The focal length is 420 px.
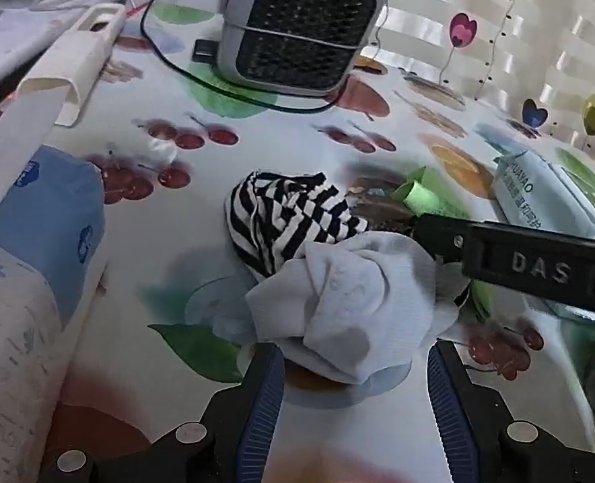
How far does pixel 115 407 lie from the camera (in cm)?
14.2

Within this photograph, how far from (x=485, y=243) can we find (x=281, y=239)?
0.314 feet

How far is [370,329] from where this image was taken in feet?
0.526

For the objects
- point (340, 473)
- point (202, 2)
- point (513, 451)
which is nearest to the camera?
point (513, 451)

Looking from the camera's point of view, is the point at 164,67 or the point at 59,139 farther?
the point at 164,67

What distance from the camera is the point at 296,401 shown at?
16.7 cm

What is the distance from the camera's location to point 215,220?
0.224m

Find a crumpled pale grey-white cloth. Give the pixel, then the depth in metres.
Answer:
(349, 307), 0.158 metres

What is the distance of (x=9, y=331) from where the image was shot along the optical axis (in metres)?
0.094

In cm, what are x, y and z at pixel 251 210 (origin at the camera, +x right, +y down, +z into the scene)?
(-2.3, -1.5, 20.8)

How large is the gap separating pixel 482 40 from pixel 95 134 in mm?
514

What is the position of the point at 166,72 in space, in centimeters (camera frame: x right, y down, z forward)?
(-11.4, -14.2, 32.0)

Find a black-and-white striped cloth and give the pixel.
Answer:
[289, 213]

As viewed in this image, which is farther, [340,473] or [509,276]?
[340,473]

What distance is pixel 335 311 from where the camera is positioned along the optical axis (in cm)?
15.7

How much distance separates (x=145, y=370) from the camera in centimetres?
15.7

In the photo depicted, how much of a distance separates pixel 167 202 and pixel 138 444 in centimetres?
13.1

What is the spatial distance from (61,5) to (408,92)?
43.6cm

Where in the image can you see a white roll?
(80, 58)

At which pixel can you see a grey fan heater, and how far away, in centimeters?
[302, 18], 28.2 centimeters

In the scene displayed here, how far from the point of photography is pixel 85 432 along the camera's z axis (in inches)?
5.18
